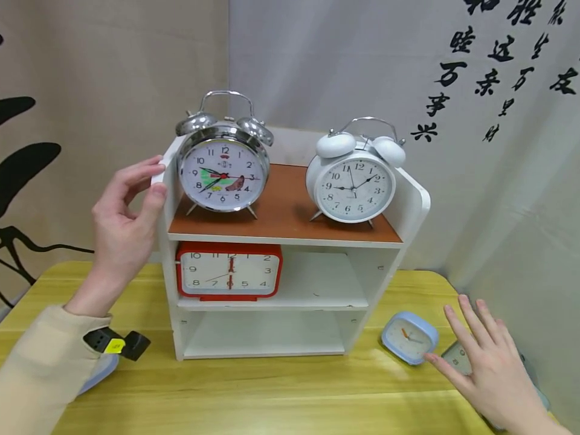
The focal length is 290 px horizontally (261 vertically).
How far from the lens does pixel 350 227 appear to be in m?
0.40

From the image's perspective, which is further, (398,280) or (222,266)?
(398,280)

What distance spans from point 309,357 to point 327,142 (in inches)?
17.58

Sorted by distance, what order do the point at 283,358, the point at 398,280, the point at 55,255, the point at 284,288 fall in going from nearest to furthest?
1. the point at 284,288
2. the point at 283,358
3. the point at 55,255
4. the point at 398,280

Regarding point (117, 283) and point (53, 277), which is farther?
point (53, 277)

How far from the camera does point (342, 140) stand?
1.110ft

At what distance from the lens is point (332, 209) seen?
38.3 centimetres

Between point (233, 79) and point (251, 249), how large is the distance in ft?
0.99

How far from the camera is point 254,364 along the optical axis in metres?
0.52

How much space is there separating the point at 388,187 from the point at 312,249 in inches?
9.60

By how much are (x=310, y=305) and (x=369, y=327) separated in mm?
290

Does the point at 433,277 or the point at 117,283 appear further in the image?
the point at 433,277

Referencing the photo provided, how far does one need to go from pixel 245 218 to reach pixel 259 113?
0.771 ft

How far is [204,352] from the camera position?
1.694ft

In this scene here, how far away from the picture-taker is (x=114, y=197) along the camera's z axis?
278 mm

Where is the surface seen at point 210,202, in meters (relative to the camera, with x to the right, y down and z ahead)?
(-0.097, -0.021, 0.354)

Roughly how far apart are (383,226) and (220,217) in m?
0.23

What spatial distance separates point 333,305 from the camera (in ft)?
1.50

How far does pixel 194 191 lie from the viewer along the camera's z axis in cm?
34.3

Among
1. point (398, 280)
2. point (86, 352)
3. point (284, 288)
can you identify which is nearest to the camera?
point (86, 352)

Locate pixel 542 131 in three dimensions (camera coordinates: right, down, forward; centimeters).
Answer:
(47.1, -17.9, 54.5)

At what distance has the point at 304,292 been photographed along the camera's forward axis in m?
0.48

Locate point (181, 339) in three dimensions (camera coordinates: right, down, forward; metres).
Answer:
(-0.178, 0.221, 0.471)
